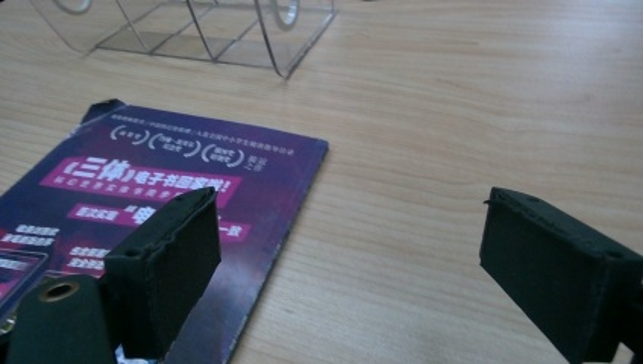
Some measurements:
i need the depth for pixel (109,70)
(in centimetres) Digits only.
32.0

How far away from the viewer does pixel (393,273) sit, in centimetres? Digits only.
15.7

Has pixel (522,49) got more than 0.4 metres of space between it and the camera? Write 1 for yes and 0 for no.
0

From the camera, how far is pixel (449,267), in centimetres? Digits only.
15.6

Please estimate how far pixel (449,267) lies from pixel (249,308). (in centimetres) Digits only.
9.5

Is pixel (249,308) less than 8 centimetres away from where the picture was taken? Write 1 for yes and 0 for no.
0

